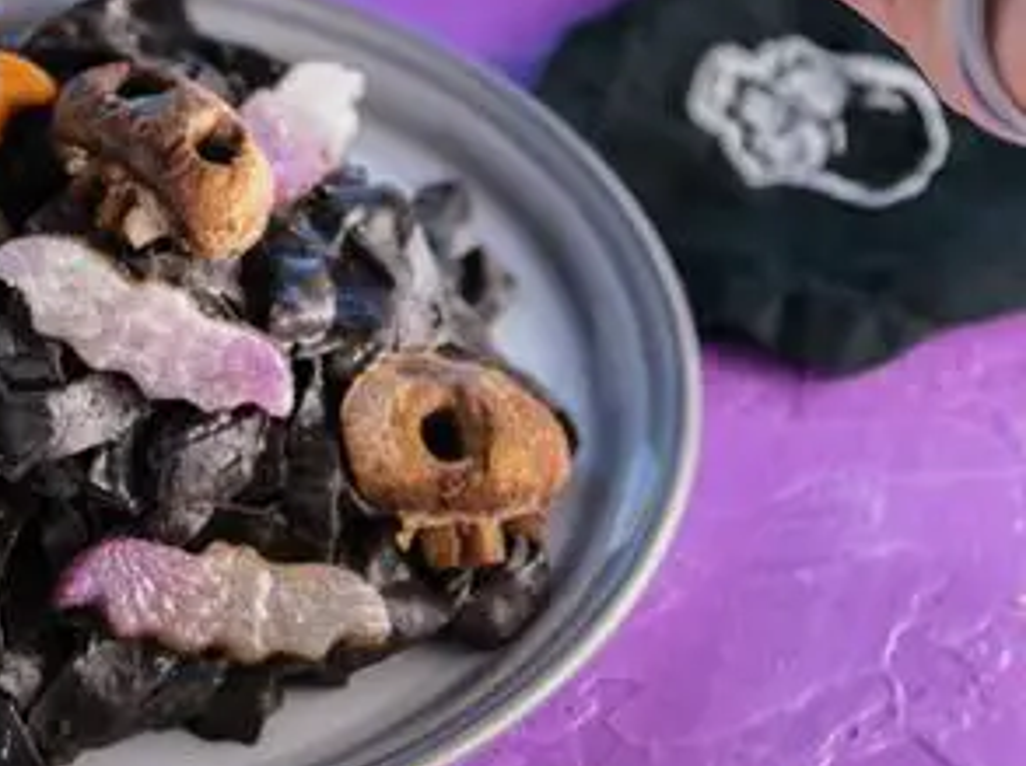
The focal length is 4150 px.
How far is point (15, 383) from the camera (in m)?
0.701
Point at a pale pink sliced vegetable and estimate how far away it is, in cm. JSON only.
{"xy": [222, 599], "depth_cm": 70.5}
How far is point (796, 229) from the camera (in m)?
0.831
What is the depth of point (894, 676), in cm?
75.1
